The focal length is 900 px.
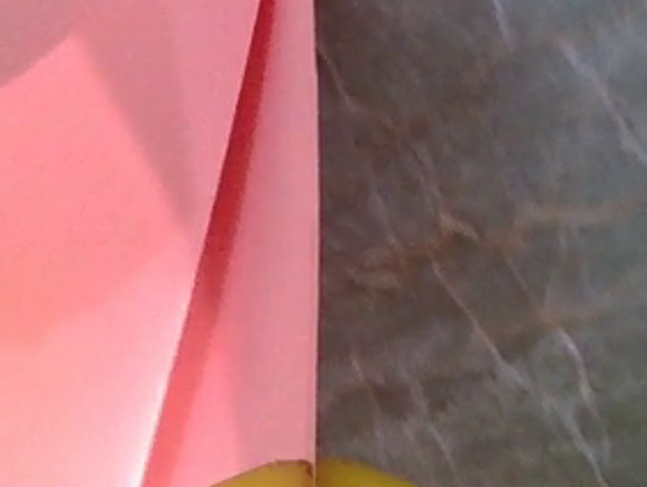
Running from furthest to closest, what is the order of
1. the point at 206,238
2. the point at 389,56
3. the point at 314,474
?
the point at 206,238 → the point at 389,56 → the point at 314,474

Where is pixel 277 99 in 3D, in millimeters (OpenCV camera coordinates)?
(-6, -19, 120)

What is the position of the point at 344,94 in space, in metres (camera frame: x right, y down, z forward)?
(0.003, -0.019, 0.114)

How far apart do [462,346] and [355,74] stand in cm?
3.6

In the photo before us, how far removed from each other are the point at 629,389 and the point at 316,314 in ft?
0.135

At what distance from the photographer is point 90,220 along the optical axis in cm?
14.4

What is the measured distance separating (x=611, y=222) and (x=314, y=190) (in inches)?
1.54

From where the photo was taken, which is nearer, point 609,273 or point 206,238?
point 609,273

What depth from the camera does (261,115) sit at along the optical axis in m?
0.121

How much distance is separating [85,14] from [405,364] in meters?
0.075

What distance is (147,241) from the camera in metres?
0.136

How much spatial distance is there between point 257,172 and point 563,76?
0.147 ft

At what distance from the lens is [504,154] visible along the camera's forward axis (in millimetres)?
102

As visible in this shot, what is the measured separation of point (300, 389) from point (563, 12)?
0.060m

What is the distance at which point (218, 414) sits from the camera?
5.19 inches

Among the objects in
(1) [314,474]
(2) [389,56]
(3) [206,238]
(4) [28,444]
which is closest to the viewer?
(1) [314,474]

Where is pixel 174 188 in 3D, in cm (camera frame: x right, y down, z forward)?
(-2.2, -0.8, 13.2)

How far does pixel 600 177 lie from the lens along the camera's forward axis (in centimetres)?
9.6

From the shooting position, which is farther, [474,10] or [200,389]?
[200,389]

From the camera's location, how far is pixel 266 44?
120 millimetres

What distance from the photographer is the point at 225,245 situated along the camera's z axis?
0.128m

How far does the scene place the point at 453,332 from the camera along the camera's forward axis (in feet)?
0.358

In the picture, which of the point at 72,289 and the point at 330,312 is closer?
the point at 330,312
